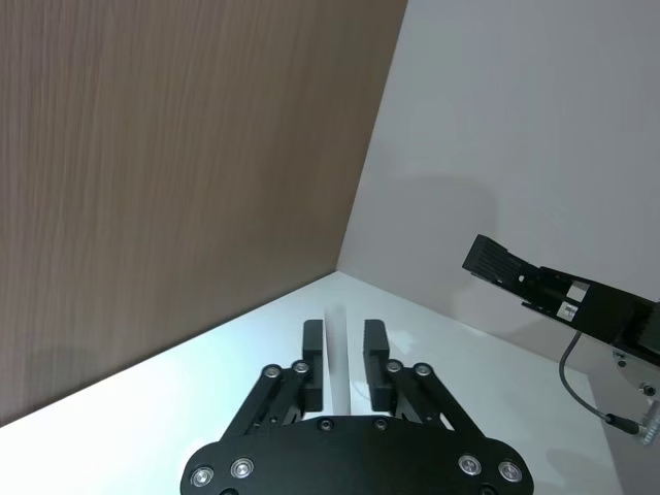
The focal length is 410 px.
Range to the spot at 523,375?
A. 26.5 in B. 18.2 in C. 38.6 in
A
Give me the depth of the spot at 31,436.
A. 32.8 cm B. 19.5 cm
A
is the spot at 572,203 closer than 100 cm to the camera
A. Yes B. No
A
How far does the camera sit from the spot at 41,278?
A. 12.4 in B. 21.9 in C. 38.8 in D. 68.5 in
A
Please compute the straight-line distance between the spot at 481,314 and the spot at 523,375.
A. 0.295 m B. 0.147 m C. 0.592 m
B
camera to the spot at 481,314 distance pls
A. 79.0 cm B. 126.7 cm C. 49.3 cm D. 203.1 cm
A
